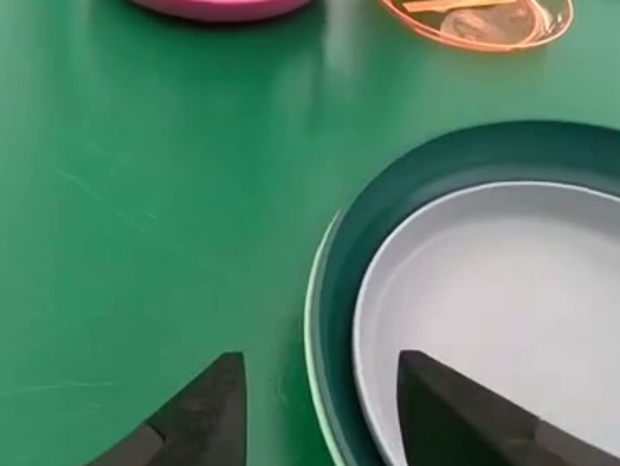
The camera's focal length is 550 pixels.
Query: Does reaching the whitish plate @ (568, 322) mean moving the hand left or right?
Result: Right
Query: Along the line the hand is pointing, how far ahead of the fingertips does the whitish plate @ (568, 322) lie?
Result: About 5.0 inches
